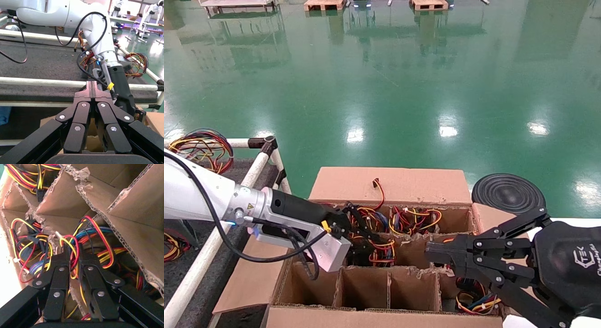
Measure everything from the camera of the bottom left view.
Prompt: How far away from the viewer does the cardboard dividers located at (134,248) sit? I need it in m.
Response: 0.148 m.

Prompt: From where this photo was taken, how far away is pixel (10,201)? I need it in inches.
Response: 11.9 in.

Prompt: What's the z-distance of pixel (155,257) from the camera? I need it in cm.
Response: 16.9 cm.

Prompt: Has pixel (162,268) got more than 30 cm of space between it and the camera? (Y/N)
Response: N.

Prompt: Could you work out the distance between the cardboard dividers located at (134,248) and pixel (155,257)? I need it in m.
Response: 0.035 m.

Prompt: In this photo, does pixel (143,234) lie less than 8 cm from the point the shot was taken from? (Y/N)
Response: N.

